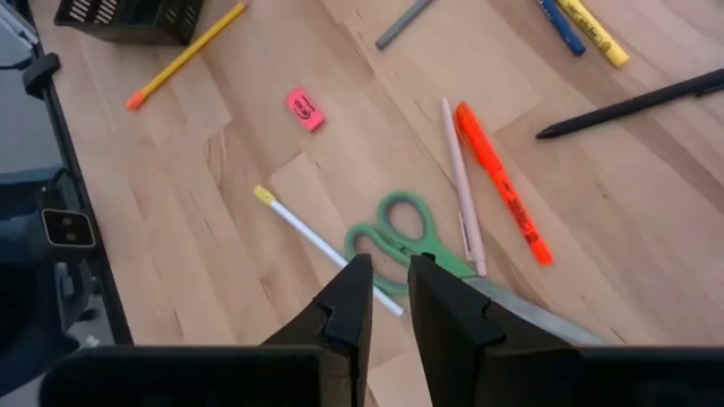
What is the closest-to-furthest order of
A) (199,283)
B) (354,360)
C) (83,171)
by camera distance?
(354,360) < (199,283) < (83,171)

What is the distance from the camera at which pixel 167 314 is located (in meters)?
0.349

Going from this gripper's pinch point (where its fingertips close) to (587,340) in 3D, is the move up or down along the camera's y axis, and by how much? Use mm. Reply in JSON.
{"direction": "down", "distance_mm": 70}

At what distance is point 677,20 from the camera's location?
26.4 cm

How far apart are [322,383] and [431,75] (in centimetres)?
31.3

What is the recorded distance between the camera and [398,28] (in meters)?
0.329

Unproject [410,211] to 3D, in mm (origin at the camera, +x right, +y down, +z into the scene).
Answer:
(41, 4, 296)

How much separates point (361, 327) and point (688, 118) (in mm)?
304

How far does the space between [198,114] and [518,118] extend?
311 mm

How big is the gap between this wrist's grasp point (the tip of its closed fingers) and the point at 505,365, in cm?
5.8

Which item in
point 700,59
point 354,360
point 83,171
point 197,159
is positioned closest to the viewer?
point 354,360

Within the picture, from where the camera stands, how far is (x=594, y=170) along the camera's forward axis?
0.262 m

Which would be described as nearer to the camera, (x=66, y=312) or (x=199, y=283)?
(x=199, y=283)

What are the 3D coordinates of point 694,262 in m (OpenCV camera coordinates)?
(0.215, 0.036, 0.234)

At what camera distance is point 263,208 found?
1.113 ft

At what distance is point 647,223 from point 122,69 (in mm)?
543

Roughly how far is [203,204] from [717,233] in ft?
1.327

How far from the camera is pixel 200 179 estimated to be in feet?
1.210

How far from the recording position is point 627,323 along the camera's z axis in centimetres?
23.8

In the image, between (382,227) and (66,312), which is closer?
(382,227)

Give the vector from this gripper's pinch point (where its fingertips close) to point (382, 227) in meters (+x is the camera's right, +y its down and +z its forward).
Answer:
(0.009, -0.002, 0.186)

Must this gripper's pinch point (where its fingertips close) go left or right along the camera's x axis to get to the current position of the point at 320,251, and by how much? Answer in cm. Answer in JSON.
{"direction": "left", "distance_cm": 4.3}

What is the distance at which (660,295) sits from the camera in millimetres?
236

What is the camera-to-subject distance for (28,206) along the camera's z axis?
1.350 feet

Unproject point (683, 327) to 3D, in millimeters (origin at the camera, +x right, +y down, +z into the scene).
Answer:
(204, 76, 229)

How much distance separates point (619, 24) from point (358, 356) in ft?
1.094
